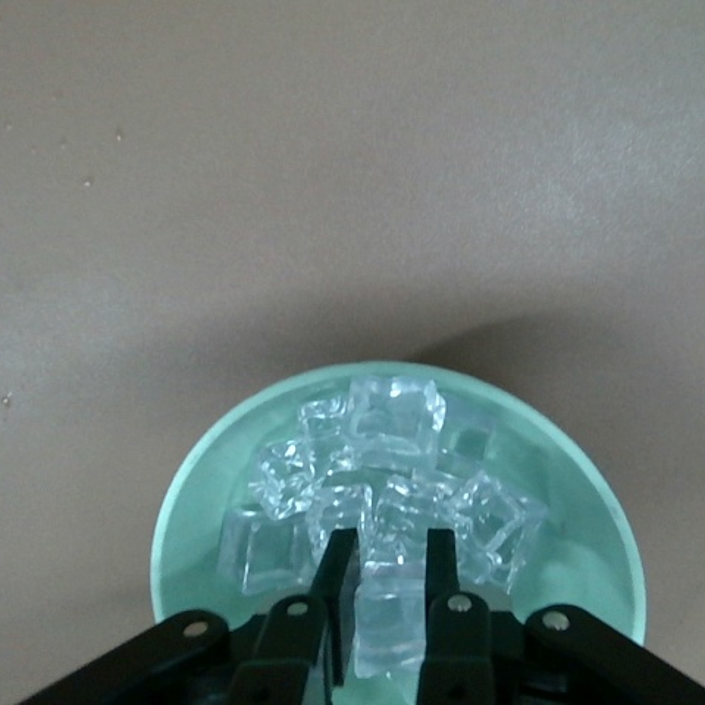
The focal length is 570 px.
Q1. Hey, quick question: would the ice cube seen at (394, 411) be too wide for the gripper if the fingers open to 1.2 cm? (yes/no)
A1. Yes

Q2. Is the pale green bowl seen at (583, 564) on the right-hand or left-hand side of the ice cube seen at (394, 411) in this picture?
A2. Right

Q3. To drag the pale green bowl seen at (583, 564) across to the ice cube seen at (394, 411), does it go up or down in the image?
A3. Up

